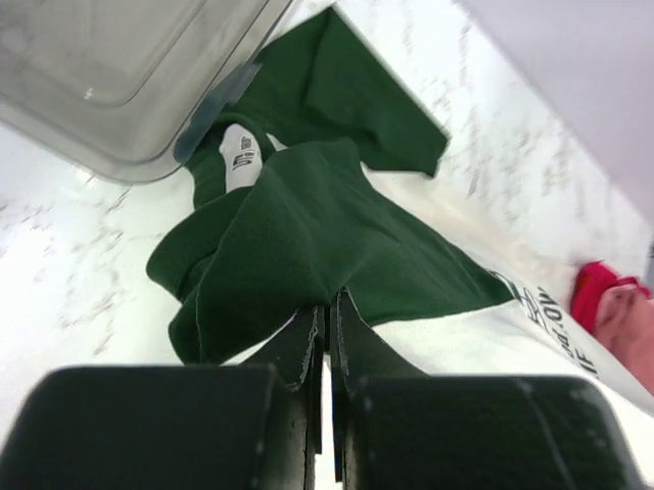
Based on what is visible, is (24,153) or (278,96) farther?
(278,96)

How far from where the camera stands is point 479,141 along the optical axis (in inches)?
21.66

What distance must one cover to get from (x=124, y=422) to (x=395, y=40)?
527 millimetres

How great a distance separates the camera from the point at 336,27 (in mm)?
427

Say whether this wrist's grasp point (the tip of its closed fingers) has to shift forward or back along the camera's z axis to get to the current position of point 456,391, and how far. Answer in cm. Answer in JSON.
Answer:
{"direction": "back", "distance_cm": 11.7}

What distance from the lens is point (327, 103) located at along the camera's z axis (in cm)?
41.1

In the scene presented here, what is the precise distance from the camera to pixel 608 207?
2.385ft

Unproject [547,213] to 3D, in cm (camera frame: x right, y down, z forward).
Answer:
(33.9, -5.1, 62.7)

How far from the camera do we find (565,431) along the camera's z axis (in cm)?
3.1

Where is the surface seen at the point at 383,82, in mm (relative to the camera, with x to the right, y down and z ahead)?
(58, -187, 455)

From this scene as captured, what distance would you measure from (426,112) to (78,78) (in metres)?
0.36

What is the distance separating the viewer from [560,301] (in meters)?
0.63

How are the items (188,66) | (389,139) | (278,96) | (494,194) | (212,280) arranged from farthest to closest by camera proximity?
(494,194) → (389,139) → (278,96) → (188,66) → (212,280)

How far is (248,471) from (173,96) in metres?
0.37

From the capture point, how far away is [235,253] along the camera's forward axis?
0.15m

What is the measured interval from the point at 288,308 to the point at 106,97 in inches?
11.10

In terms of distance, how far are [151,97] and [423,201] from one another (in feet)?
1.04

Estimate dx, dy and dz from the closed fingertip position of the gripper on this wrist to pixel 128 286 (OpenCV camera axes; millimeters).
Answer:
(-165, 14, 176)

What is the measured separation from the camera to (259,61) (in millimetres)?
384

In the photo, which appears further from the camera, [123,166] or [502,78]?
[502,78]

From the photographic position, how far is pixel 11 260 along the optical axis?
0.942 ft

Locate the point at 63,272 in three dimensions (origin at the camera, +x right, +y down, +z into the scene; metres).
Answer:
(-0.206, 0.020, 0.303)

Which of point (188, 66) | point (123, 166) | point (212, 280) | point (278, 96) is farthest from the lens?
point (278, 96)

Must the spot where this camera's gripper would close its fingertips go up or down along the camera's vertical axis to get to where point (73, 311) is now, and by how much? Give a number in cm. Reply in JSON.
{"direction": "down", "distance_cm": 3.2}

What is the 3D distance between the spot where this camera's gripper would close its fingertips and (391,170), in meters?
0.34

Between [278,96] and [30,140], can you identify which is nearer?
[30,140]

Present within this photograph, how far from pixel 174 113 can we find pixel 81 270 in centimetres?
15.1
